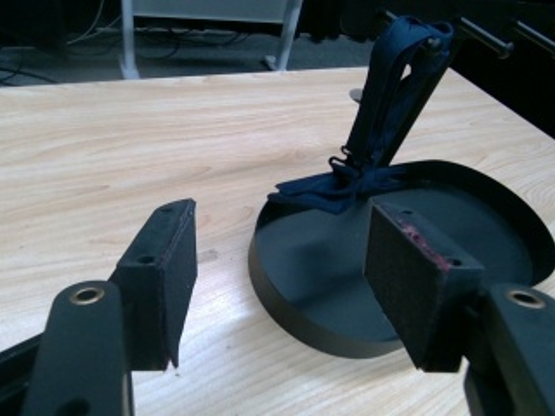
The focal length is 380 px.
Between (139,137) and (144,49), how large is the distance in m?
1.681

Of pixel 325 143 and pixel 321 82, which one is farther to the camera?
pixel 321 82

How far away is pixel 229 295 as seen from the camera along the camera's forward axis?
0.922 feet

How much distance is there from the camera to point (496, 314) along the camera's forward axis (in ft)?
0.216

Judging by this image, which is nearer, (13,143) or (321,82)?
(13,143)

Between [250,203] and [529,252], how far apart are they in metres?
0.278

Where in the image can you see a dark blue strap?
(398, 96)

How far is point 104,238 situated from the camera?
11.28 inches

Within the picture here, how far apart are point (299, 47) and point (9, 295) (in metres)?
2.276

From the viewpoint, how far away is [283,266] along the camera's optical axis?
30.7 cm

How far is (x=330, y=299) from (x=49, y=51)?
1.567m

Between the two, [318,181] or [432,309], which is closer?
[432,309]

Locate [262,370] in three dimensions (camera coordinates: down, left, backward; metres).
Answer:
(0.108, 0.010, -0.249)

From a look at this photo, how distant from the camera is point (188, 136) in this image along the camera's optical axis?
1.302 ft

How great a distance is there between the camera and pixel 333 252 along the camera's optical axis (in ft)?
1.081

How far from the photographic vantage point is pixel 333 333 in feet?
0.816

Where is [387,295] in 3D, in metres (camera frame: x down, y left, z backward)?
(0.021, -0.027, -0.094)

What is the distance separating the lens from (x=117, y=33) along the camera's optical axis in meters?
1.851
